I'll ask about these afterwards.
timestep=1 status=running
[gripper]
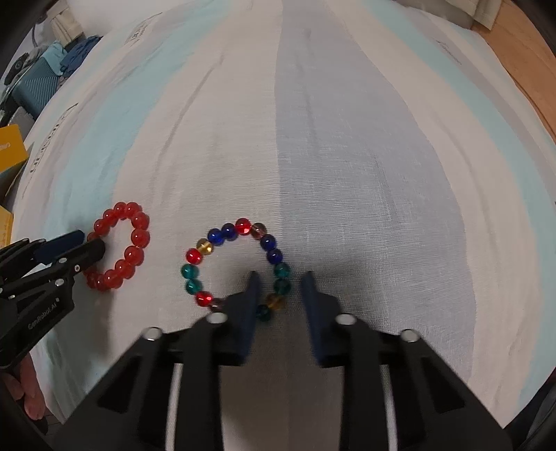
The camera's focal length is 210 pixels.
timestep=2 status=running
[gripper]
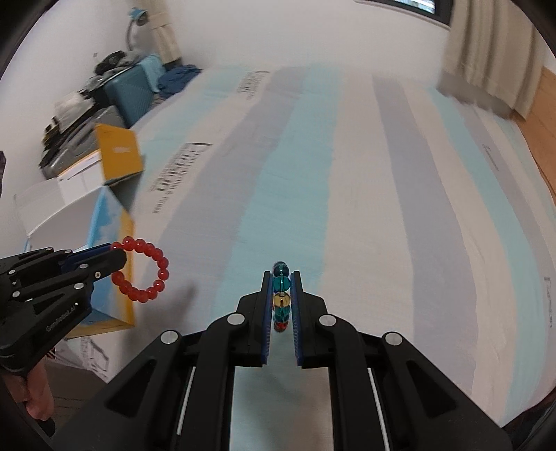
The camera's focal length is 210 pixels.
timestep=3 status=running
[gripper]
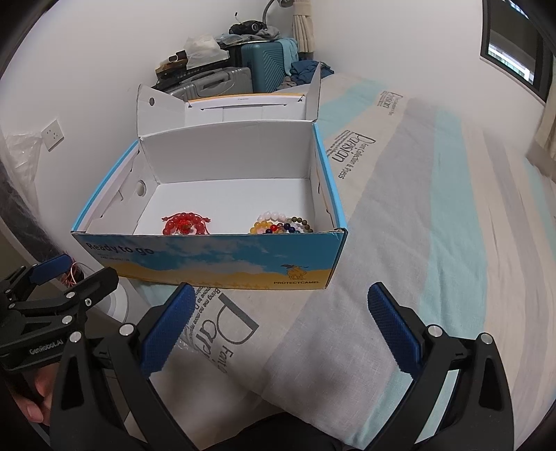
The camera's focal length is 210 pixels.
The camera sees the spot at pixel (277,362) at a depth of 20.8 cm.
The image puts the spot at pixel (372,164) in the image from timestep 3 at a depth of 45.3 cm.
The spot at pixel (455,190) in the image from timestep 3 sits 40.4 cm from the camera.
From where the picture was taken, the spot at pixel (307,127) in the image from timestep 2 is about 55.7 cm away.
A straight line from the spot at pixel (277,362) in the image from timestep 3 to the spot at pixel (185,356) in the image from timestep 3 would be 69.6 cm long.
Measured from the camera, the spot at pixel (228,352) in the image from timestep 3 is 22.2 cm away.
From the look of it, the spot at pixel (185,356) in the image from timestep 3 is 66.6 cm from the camera.
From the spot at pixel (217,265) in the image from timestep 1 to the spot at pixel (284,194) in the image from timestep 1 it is 6.2 cm.
